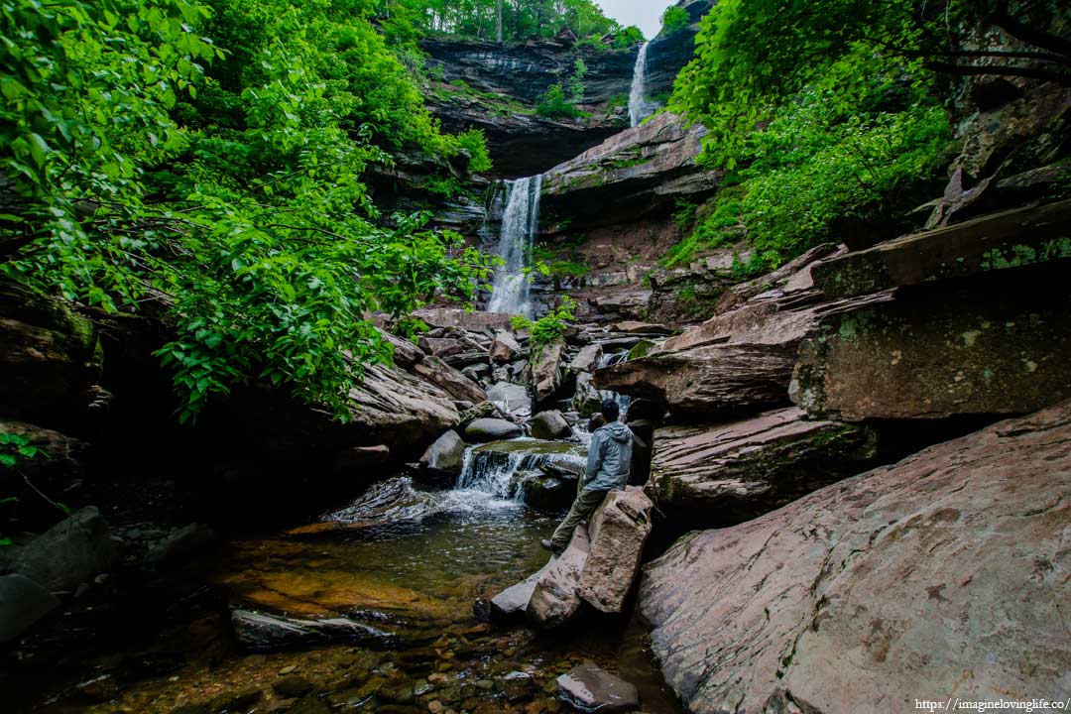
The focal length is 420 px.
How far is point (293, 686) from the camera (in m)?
3.507
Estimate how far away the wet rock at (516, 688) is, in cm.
349.0
